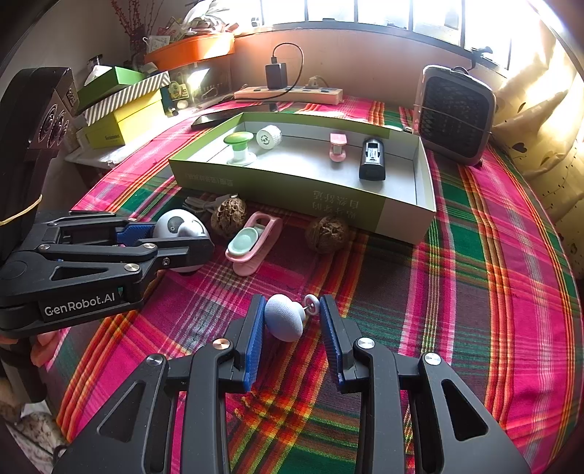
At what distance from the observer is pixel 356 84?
465 millimetres

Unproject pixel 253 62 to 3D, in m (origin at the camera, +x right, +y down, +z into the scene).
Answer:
(-0.112, -0.560, 0.515)

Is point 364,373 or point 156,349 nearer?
point 364,373

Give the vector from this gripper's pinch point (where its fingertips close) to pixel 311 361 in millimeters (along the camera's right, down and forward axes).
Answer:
(10, 27, -19)

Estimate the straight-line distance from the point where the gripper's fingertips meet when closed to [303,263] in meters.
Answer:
0.034

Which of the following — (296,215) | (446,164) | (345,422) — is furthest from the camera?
(446,164)

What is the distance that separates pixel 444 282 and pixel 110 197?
39.0 cm

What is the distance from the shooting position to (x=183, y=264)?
0.121 metres

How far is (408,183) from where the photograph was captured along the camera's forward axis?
0.670 ft

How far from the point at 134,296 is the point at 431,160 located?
1.096 ft

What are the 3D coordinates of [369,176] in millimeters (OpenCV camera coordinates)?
(77, -67, 205)

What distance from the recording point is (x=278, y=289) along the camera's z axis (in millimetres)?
140

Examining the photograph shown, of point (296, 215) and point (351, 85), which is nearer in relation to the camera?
point (296, 215)

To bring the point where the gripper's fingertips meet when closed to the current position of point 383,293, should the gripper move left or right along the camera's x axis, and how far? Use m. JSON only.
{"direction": "right", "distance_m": 0.058}

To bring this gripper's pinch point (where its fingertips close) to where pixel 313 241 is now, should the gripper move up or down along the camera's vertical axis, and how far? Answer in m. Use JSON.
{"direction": "up", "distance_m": 0.039}

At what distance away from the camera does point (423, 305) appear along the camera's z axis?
0.125m

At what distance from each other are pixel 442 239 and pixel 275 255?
0.139 m

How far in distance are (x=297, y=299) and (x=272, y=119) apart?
24.6cm

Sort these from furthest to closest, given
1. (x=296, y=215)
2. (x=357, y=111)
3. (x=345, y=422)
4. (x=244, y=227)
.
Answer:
(x=357, y=111) → (x=296, y=215) → (x=244, y=227) → (x=345, y=422)

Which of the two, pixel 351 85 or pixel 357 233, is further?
pixel 351 85

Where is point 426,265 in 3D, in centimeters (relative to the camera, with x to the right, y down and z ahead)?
(10.0, 1.5, 14.4)

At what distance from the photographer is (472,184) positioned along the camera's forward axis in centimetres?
21.0

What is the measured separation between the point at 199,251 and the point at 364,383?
11.8cm

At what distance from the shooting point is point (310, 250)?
6.28 inches

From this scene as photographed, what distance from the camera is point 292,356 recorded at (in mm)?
113

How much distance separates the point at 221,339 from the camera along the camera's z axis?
0.262 feet

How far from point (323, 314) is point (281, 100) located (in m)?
0.489
